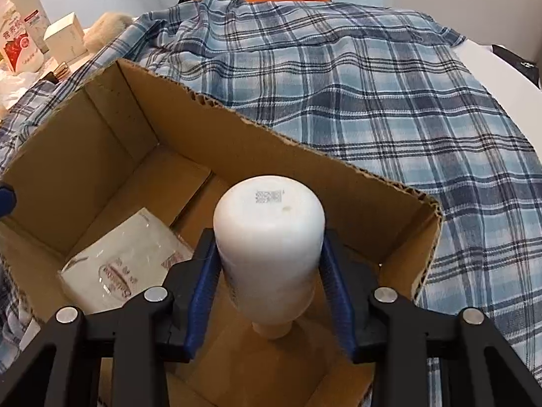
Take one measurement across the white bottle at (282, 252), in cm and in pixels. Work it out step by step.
Physical size: about 3.6 cm
Endpoints: (223, 268), (322, 243)
Size in the image = sqrt((322 - 223)^2 + (268 - 243)^2) = 102 px
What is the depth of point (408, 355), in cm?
5.4
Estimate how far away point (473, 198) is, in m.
0.19
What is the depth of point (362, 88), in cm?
27.5
